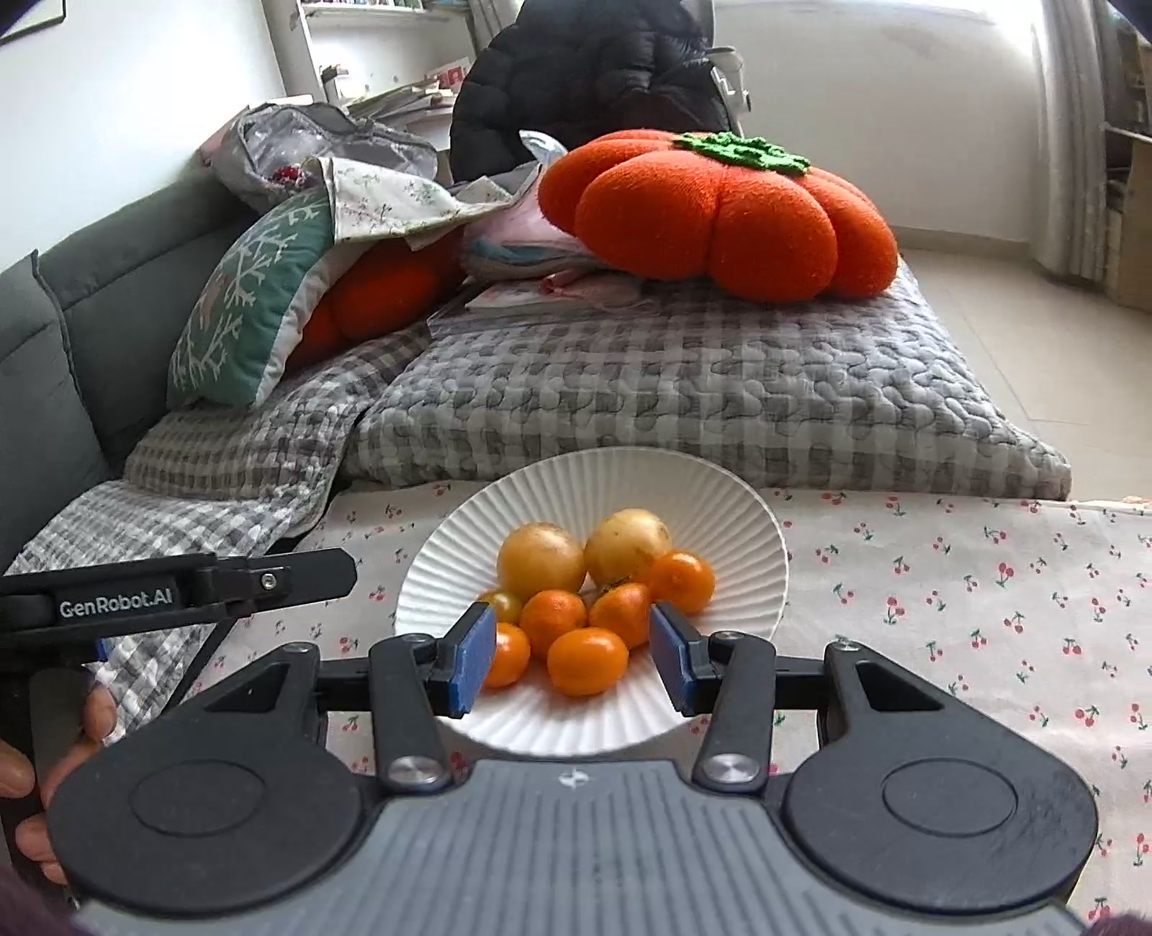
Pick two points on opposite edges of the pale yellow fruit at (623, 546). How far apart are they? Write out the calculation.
Real span ≈ 4.8 cm
Edges: (591, 575), (657, 517)
Apparent span = √((657 − 591)² + (575 − 517)²) = 88 px
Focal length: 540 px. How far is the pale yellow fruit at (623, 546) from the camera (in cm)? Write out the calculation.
Depth = focal length × real span ÷ apparent span = 540 × 4.8 ÷ 88 = 29.5 cm
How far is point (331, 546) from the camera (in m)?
0.412
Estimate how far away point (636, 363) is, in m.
0.398
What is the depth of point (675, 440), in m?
0.364
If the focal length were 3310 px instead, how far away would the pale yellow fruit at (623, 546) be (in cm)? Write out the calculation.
Depth = focal length × real span ÷ apparent span = 3310 × 4.8 ÷ 88 = 180.5 cm
